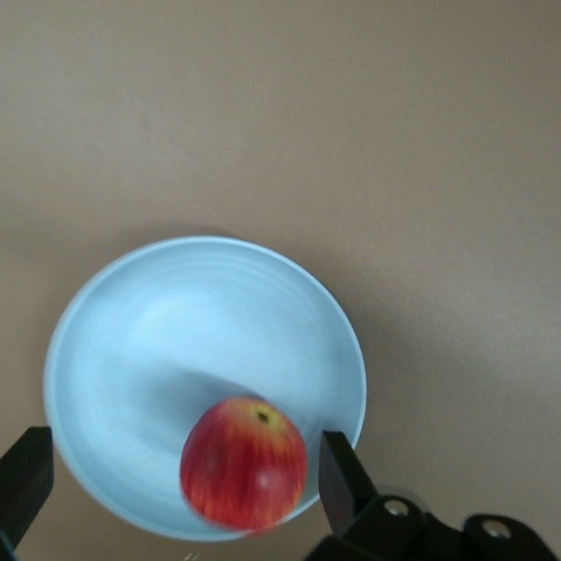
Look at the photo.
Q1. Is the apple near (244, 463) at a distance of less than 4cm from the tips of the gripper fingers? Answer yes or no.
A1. No

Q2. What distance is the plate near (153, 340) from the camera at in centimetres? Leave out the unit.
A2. 29.5

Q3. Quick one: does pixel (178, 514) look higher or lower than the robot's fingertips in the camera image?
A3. Lower

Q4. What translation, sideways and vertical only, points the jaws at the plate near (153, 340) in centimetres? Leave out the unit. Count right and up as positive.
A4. (-3.0, +1.5)

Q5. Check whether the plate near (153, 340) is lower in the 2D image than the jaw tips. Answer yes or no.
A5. No

